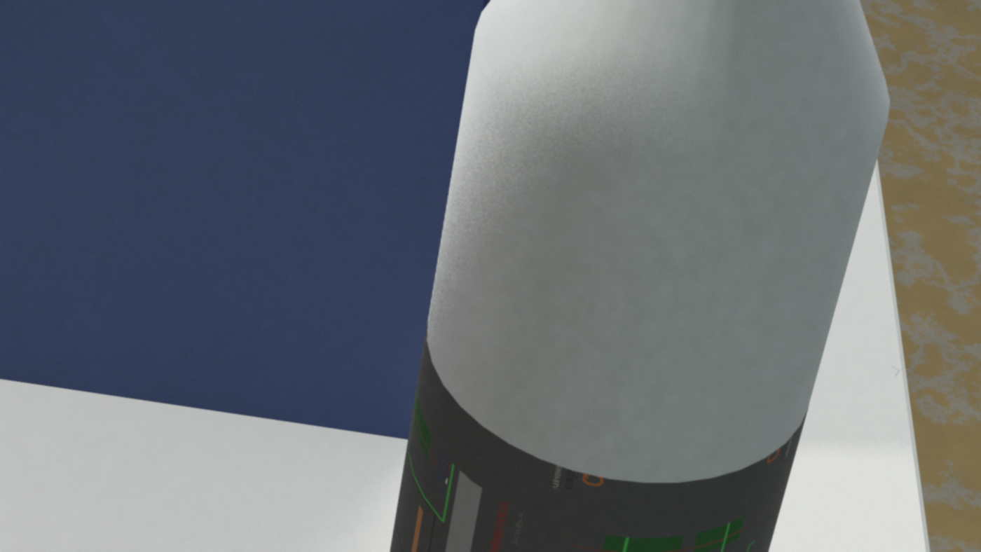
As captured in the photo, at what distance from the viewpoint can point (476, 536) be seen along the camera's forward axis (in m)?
0.60

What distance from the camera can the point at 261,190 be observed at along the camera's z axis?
766 mm

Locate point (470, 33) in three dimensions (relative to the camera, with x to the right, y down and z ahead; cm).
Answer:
(-0.5, -6.5, 73.1)

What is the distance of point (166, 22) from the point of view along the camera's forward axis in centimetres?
73.4

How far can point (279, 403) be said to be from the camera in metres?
0.81

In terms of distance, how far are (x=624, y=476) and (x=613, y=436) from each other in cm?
1.1

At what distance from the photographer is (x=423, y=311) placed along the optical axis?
2.585 feet

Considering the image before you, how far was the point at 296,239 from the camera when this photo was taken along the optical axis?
0.78 metres

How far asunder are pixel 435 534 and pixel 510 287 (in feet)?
0.25

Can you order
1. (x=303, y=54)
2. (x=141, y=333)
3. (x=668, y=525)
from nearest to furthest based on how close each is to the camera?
(x=668, y=525) → (x=303, y=54) → (x=141, y=333)

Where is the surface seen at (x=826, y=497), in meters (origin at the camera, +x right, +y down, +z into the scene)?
(0.102, 0.067, 0.824)

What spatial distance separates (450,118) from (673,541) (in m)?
0.19

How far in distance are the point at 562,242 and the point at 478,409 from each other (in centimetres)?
5.4

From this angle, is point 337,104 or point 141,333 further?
point 141,333

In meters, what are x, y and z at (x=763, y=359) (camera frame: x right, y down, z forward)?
(0.057, 0.017, 0.566)

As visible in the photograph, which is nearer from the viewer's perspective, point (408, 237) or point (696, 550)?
point (696, 550)

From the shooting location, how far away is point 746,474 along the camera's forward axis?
588mm

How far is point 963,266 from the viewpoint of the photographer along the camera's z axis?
239.9 cm

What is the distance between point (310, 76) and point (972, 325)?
165.8 centimetres

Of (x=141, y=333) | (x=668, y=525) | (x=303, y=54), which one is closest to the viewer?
(x=668, y=525)

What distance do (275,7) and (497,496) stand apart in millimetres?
193

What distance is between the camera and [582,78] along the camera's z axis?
1.752ft

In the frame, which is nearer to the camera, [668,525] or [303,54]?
[668,525]
